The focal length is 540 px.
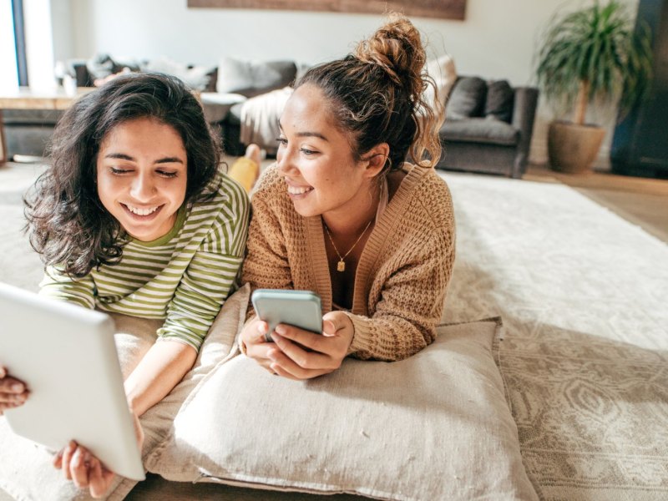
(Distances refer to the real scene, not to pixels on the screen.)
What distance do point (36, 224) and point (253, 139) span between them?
3.31 metres

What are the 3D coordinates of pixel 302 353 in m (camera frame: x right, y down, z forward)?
(-0.05, 0.18, 0.93)

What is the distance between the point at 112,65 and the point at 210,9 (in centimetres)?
126

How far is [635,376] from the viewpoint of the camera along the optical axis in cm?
145

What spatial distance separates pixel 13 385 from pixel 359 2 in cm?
521

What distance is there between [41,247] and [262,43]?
467cm

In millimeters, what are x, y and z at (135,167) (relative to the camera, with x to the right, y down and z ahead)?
(-389, -163, 1057)

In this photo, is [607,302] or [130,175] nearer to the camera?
[130,175]

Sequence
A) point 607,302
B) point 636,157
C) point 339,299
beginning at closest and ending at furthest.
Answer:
point 339,299 → point 607,302 → point 636,157

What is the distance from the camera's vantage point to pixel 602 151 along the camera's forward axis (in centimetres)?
543

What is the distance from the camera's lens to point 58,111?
397 cm

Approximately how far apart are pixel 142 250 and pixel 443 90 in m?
3.86

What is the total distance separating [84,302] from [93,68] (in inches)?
163

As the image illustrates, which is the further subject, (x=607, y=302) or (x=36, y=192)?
(x=607, y=302)

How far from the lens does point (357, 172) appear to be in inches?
47.2

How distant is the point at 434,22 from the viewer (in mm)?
5195

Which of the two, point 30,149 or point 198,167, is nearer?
point 198,167

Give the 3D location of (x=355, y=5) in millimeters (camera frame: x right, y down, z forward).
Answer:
(207, -2378, 5227)

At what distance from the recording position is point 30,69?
17.5ft

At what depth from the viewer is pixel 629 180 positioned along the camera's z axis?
16.0ft

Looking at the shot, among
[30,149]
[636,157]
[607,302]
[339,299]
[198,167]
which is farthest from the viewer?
[636,157]

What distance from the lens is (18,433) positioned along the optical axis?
2.80ft

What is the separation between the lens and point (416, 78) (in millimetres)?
1201
